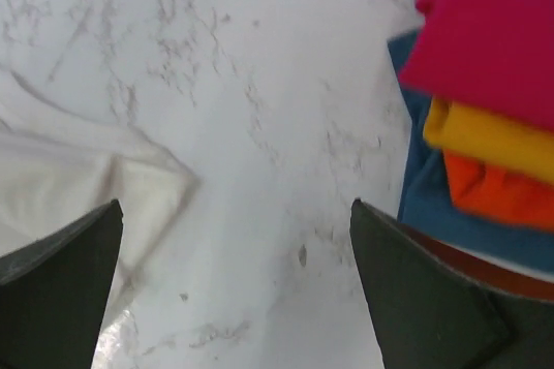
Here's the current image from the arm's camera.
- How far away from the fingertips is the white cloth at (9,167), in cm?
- 19.4 cm.
